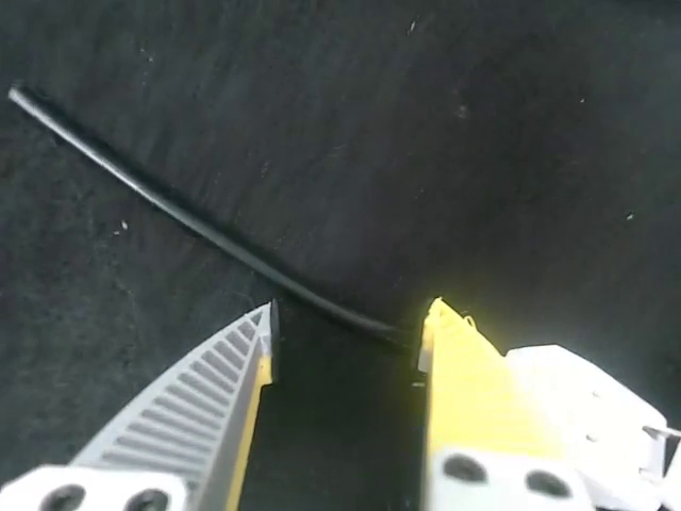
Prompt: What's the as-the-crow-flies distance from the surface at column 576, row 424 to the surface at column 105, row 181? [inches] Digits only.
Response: 5.0

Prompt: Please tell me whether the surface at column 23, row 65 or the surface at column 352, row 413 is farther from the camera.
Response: surface at column 352, row 413

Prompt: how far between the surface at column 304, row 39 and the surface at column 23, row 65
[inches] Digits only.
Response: 2.5

